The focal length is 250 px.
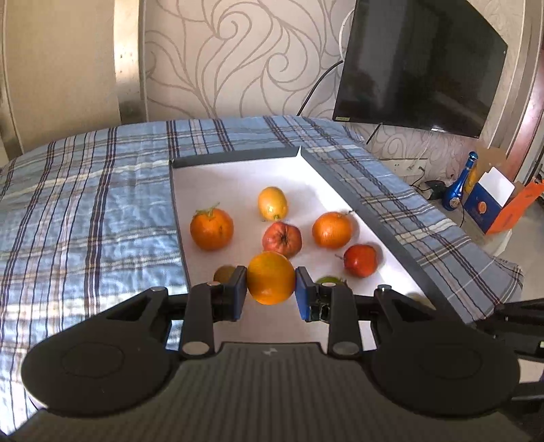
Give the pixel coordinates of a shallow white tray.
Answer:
(238,177)

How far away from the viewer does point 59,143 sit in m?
0.32

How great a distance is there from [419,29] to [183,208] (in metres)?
0.73

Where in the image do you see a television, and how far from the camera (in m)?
[418,65], 0.546 m

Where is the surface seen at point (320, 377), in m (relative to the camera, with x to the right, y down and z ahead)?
(0.012, 0.039, 0.050)

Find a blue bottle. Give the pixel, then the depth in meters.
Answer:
(459, 184), 0.926 meters

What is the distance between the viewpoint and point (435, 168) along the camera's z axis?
1032 millimetres

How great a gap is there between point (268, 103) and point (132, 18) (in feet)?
1.28

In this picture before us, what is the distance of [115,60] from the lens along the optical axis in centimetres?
35.2

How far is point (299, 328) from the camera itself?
17.5 centimetres

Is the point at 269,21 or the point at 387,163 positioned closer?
the point at 269,21

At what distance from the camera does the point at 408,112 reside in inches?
25.76

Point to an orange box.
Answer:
(500,204)

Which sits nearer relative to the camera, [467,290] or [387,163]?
[467,290]

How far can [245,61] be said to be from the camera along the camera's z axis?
50.7 cm

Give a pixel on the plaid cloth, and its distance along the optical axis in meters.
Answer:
(85, 204), 0.253 meters

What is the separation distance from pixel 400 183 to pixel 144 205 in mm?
368

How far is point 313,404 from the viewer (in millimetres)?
42

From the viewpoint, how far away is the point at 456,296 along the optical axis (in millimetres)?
202

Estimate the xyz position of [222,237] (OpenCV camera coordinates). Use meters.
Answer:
(-0.041, 0.021, 0.213)

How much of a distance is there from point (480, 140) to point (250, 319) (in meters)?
1.59

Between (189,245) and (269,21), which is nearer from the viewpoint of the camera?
(189,245)
